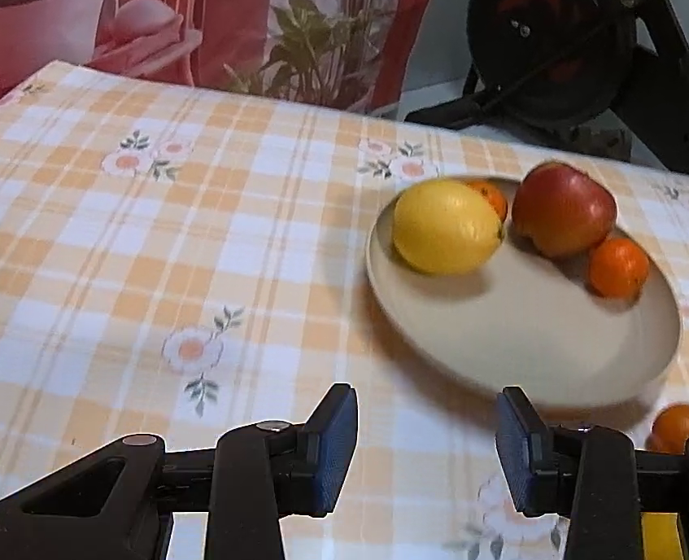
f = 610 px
the black exercise bike located at (664, 31) compared to the spot at pixel (434, 254), nearer: spot at pixel (434, 254)
distance camera to the spot at pixel (172, 19) (mm): 650
camera range gap the spot at pixel (159, 37) over the spot at pixel (37, 415) (mm): 388
d(the black exercise bike located at (664, 31), the spot at pixel (268, 523)) (mm): 1345
